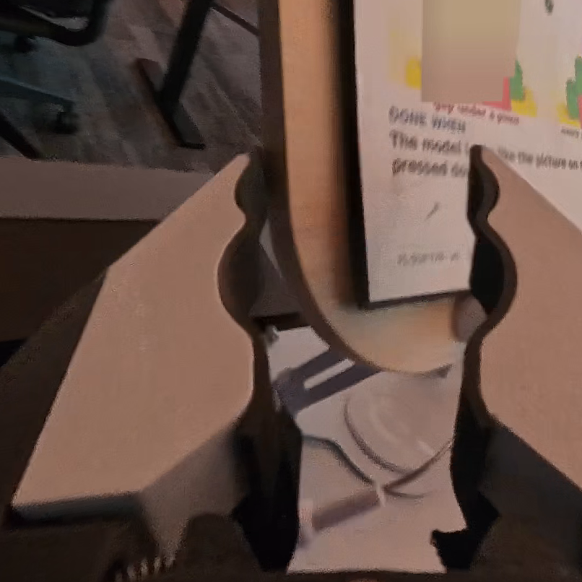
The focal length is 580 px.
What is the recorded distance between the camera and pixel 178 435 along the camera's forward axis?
74 millimetres

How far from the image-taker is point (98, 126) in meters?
1.82

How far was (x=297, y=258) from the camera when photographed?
140mm

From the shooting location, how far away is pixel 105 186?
0.43 meters

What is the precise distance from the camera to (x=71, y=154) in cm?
166.9

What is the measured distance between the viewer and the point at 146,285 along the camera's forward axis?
0.10 meters

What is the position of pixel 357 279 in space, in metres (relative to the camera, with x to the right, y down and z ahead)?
(0.018, -0.004, 0.148)

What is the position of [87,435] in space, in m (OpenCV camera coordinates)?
(-0.023, 0.016, 0.075)

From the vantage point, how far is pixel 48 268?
14.13 inches

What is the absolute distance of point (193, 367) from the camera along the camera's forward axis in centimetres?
8.2

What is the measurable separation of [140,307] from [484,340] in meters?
0.05

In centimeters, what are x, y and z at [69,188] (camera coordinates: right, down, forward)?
(-14.7, -7.4, 41.5)

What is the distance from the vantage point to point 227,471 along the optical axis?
7.4 centimetres
